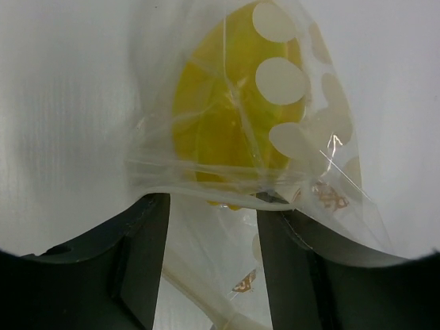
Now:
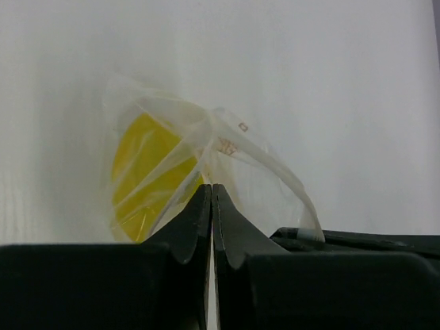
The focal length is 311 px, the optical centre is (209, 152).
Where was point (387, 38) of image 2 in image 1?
out of view
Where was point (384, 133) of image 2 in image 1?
out of view
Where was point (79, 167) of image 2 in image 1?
[80, 146]
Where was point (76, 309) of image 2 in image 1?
on the gripper
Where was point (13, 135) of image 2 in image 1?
out of view
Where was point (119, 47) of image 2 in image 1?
out of view
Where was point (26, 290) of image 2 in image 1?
on the gripper
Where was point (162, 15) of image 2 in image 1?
out of view
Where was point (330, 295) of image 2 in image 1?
on the gripper
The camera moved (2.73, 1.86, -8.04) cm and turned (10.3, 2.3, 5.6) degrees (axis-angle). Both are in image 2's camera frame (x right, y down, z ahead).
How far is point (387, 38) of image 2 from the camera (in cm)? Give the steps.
Same point in image 1: out of view, so can't triangulate
Depth ≈ 41.4 cm
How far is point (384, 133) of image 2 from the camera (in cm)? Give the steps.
Same point in image 1: out of view, so can't triangulate
Depth ≈ 39.5 cm
